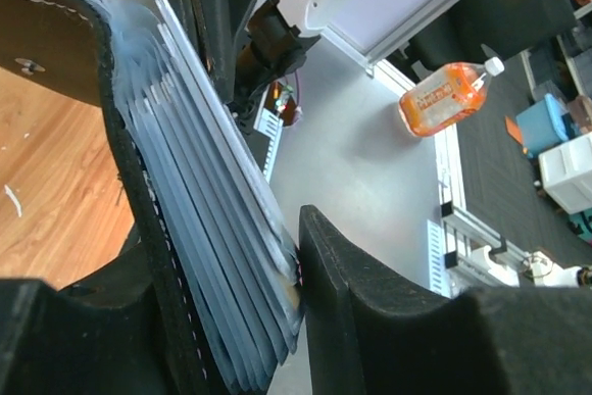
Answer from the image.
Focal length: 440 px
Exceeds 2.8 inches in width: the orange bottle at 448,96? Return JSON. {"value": true}
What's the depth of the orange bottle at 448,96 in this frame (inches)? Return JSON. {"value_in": 33}
